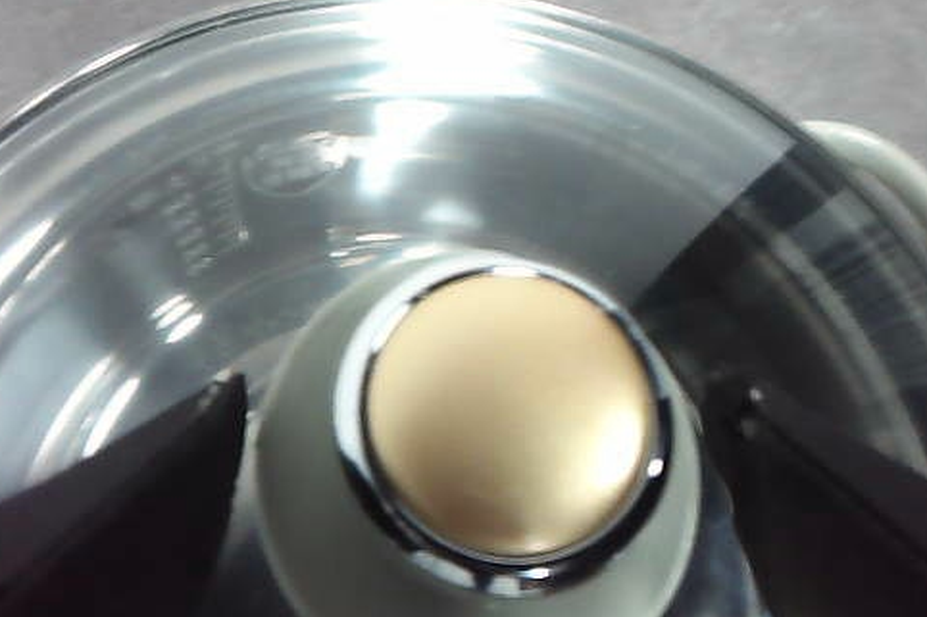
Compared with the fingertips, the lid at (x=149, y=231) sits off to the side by 3.2 inches to the left.
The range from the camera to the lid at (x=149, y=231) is 8.5 inches.
